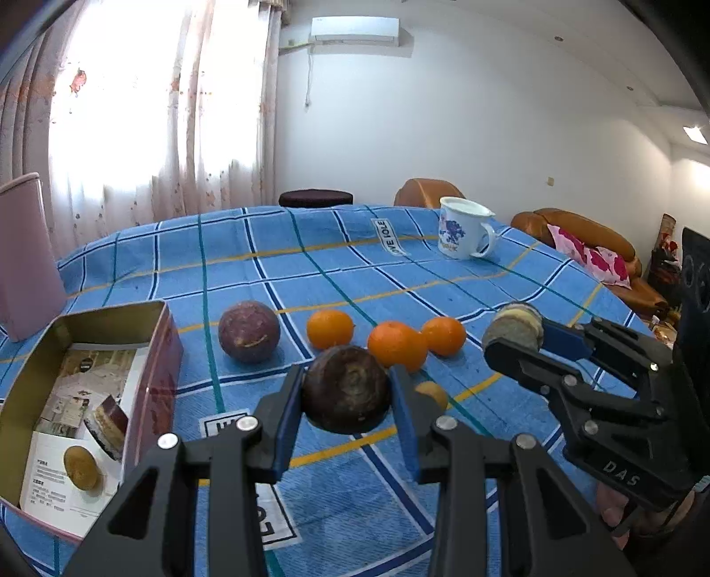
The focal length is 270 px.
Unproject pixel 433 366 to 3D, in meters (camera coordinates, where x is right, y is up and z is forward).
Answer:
(0.073, -0.053, 0.217)

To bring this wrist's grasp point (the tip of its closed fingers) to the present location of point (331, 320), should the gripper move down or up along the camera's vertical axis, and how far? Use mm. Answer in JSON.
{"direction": "up", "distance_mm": 21}

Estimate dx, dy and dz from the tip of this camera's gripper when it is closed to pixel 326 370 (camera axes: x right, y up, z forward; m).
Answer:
(-0.008, 0.008, -0.025)

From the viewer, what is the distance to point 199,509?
99 mm

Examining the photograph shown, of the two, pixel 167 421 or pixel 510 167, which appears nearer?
pixel 167 421

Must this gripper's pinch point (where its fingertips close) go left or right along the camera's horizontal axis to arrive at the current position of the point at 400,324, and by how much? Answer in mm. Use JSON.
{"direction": "right", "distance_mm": 41}

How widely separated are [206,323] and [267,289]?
8.9cm

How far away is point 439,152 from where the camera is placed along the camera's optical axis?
2154 millimetres

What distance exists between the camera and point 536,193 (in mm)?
2176

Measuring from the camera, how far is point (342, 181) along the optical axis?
238.1 centimetres

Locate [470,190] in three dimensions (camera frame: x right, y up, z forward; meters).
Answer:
(1.208, 1.109, 2.292)

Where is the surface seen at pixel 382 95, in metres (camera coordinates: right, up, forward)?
(0.327, 1.907, 1.930)

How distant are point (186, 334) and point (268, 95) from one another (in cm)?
247.3

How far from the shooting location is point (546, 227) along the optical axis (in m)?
1.947

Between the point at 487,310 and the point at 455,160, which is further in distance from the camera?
the point at 455,160

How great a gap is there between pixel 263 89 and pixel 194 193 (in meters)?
1.262

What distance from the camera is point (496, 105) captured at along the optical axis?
181.4 centimetres

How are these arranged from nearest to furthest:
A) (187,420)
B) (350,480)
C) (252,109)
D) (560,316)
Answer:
(350,480) < (187,420) < (560,316) < (252,109)

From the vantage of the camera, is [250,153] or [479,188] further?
[479,188]

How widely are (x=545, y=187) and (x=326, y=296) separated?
307.0 centimetres

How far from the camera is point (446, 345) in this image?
219 mm

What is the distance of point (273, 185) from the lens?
2.272 metres

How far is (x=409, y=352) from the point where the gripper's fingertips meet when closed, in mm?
75

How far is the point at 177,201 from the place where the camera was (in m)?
1.130

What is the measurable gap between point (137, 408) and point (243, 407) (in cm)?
7.6

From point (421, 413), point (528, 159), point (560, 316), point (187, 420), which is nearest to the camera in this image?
point (421, 413)

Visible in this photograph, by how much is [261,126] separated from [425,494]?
248.6cm
